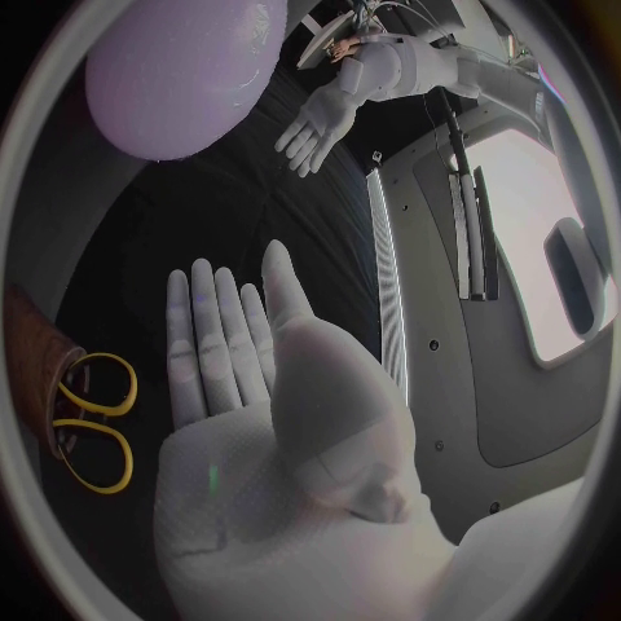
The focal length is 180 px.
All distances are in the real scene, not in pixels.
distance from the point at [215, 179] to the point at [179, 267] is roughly 0.367 m
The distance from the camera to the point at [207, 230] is 0.567 m.
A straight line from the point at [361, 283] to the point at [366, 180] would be 1.830 m long.
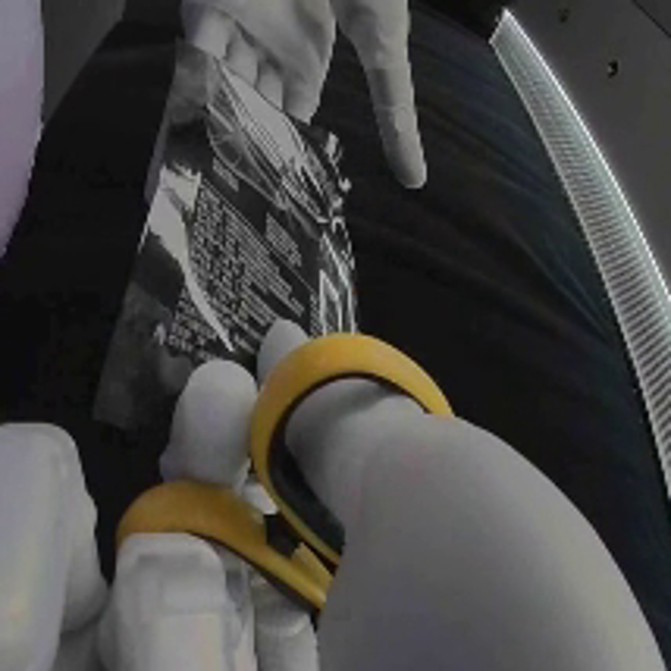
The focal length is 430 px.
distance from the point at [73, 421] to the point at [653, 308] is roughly 1.675 m
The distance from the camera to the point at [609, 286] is 1.457 m.
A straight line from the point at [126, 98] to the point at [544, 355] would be 1.201 m long.
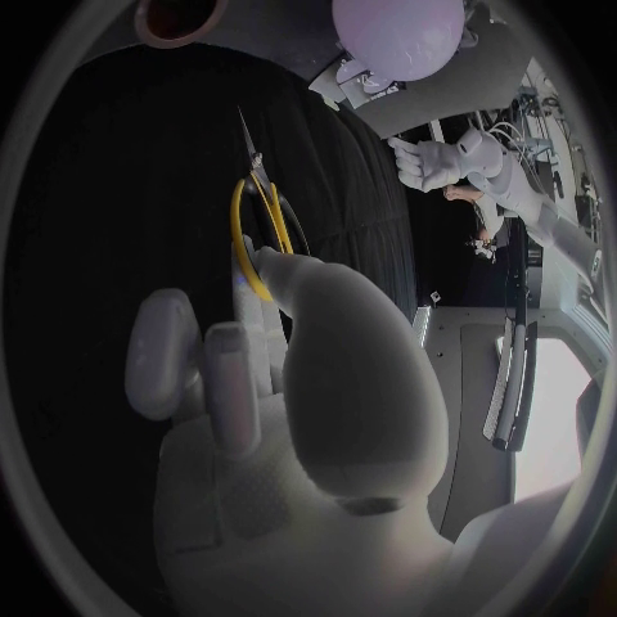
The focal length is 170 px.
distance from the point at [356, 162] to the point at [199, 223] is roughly 1.083 m
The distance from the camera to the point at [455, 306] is 2.143 m.
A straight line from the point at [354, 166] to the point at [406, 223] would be 1.547 m long.
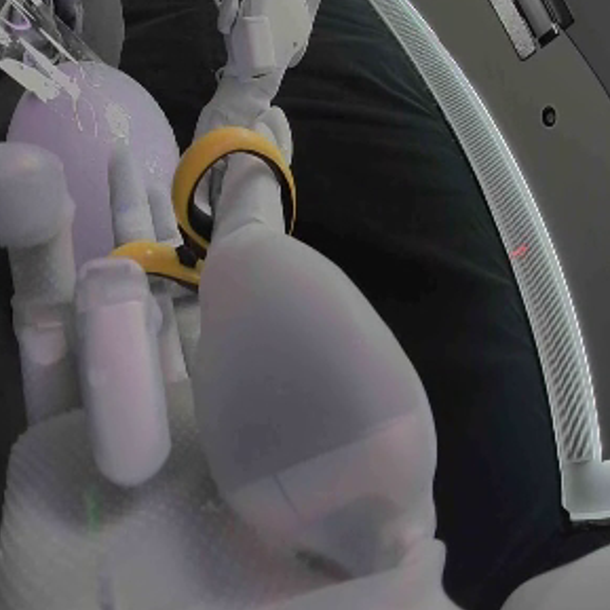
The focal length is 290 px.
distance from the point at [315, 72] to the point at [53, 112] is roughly 1.318 m
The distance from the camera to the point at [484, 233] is 1.263 m.
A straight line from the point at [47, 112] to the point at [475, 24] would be 1.796 m long.
